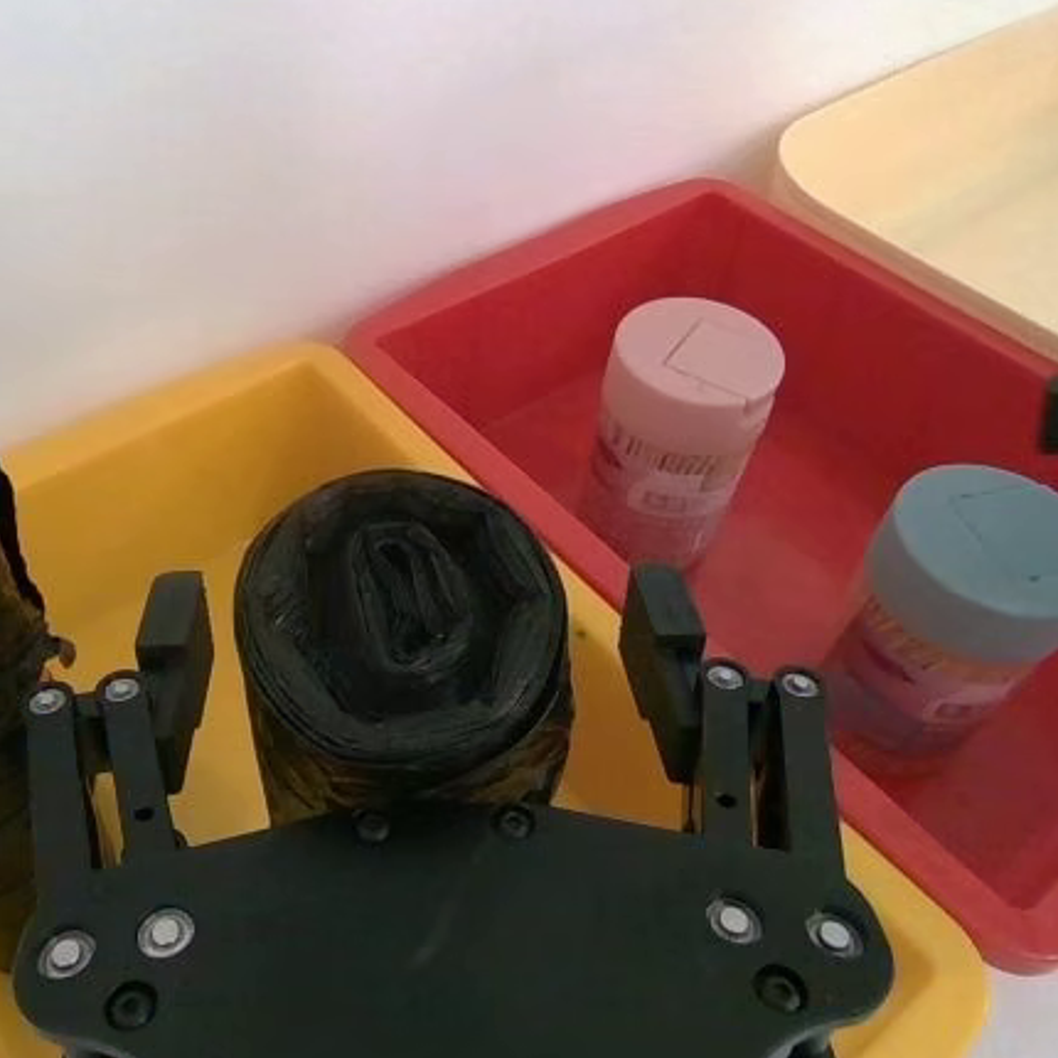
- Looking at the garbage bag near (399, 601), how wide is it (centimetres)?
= 4.7
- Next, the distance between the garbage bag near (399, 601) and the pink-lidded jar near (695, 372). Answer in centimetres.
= 17.7
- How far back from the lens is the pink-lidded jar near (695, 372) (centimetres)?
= 28.2
